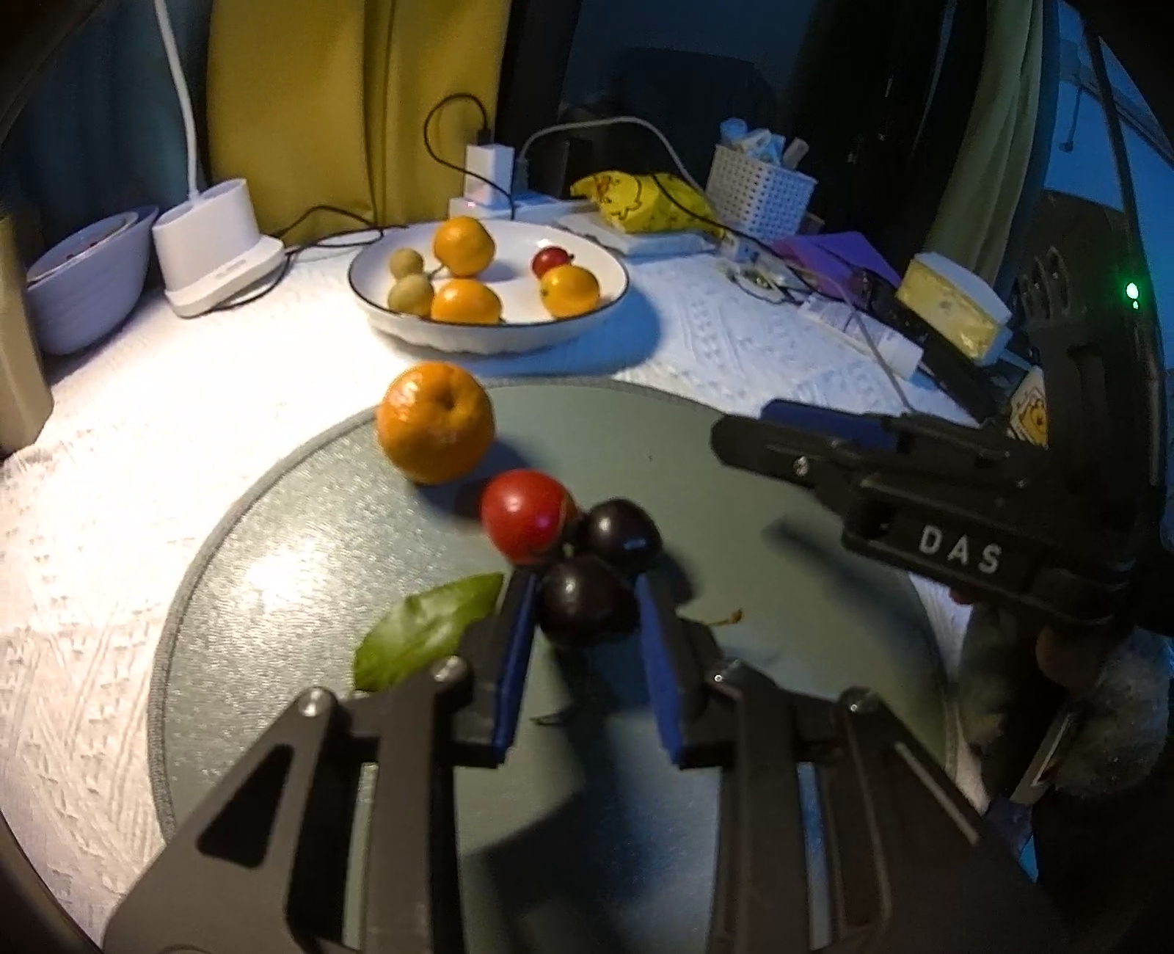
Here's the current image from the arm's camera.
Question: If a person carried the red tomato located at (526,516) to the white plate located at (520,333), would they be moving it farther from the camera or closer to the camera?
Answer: farther

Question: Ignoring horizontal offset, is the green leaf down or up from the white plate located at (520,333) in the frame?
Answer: down

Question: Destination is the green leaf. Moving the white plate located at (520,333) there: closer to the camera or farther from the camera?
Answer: closer

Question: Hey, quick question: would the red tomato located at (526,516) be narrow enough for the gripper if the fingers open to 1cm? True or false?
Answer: false

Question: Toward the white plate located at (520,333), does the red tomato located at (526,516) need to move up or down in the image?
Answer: up

